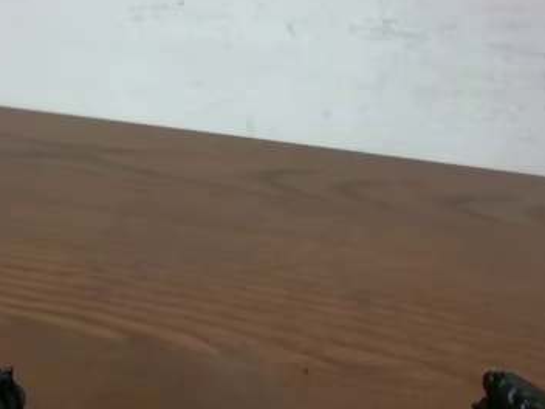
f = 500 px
<question>Looking at this photo, what's the depth of the pale wall at (x=384, y=34)? Tell me briefly.</question>
<answer>21.6 inches.</answer>
<question>Depth order question: does the point at (x=284, y=313) come after the point at (x=178, y=194) going away from the camera? Yes or no?</question>
<answer>no</answer>
<question>Check whether the distance from the camera to the point at (x=274, y=48) is below 30 inches. Yes or no?</question>
<answer>yes</answer>
<question>How far from the camera would you say the point at (x=432, y=39) is? Tell me briefly.</question>
<answer>That's 21.6 inches.</answer>
<question>If I'm looking through this camera, how far away is the point at (x=310, y=109)? Tell me briefly.</question>
<answer>Depth: 23.3 inches.</answer>
